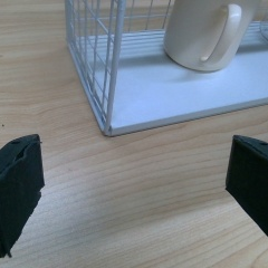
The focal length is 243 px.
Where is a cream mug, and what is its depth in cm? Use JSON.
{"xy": [202, 34], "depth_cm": 23.9}
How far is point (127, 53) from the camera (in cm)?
28.6
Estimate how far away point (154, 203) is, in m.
0.190
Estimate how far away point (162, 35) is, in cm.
32.0
